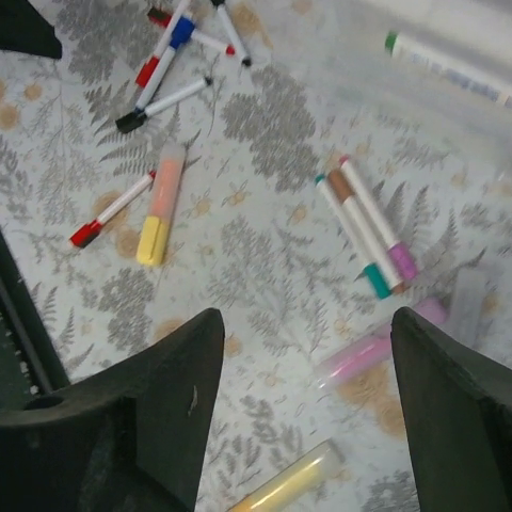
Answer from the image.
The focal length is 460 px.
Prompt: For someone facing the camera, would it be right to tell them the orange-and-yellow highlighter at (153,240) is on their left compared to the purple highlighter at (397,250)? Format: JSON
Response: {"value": "no"}

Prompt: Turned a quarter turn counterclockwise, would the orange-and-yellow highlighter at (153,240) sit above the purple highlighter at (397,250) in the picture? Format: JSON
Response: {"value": "no"}

